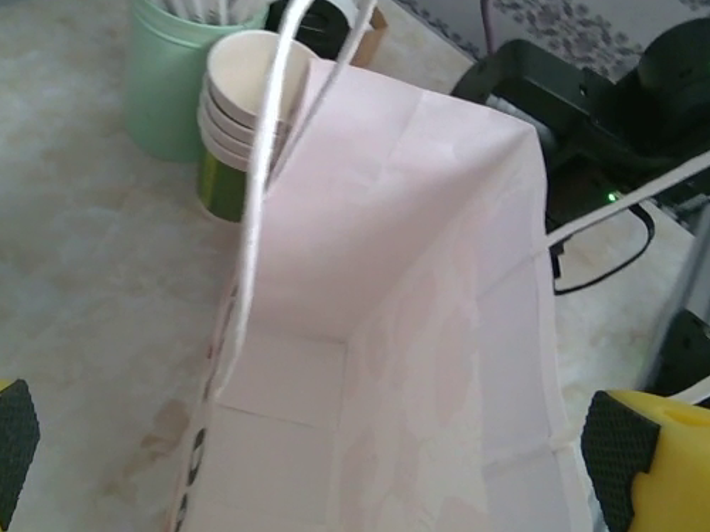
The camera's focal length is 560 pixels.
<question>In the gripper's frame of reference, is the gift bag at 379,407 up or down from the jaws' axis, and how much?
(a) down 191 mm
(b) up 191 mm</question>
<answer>a</answer>
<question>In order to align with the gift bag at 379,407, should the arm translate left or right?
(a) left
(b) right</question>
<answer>b</answer>
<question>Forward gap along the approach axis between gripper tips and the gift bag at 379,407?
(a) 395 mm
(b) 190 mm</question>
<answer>b</answer>
